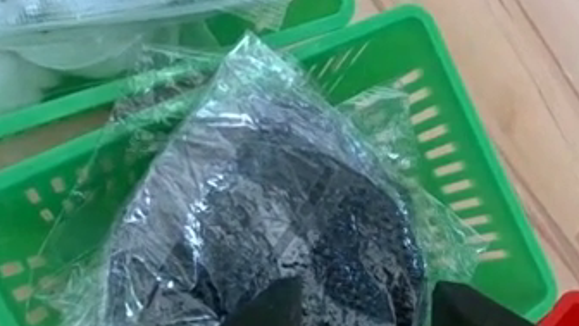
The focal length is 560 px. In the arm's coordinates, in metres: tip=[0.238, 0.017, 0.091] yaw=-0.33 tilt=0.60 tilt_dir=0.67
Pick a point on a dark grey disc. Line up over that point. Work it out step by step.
Dark grey disc: pixel (278, 250)
Where the gripper would land: (305, 293)
Gap right in the picture ≈ -0.008 m
Gap up in the picture ≈ 0.010 m
Picture right, in the arm's axes = (cos(yaw), sin(yaw)) = (cos(-0.33), sin(-0.33)) = (0.946, -0.324)
Picture up, in the arm's axes = (-sin(yaw), cos(yaw)) = (0.324, 0.946)
Move = gap right × picture right + gap up × picture up = -0.008 × (0.946, -0.324) + 0.010 × (0.324, 0.946) = (-0.004, 0.012) m
Target = tip + move = (0.238, 0.017) + (-0.004, 0.012) = (0.234, 0.029) m
Distance to move = √((-0.004)² + 0.012²) = 0.013 m
Lined up already (within 0.02 m)? 0.013 < 0.02, so yes
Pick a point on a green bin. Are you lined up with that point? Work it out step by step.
Green bin: pixel (486, 200)
Where the gripper would land: (305, 293)
Gap right in the picture ≈ 0.073 m
Gap up in the picture ≈ 0.029 m
Picture right, in the arm's axes = (cos(yaw), sin(yaw)) = (cos(-0.33), sin(-0.33)) = (0.946, -0.324)
Picture up, in the arm's axes = (-sin(yaw), cos(yaw)) = (0.324, 0.946)
Move = gap right × picture right + gap up × picture up = 0.073 × (0.946, -0.324) + 0.029 × (0.324, 0.946) = (0.078, 0.004) m
Target = tip + move = (0.238, 0.017) + (0.078, 0.004) = (0.316, 0.021) m
Distance to move = √(0.078² + 0.004²) = 0.078 m
Lined up (within 0.02 m)? 0.078 ≥ 0.02, so no
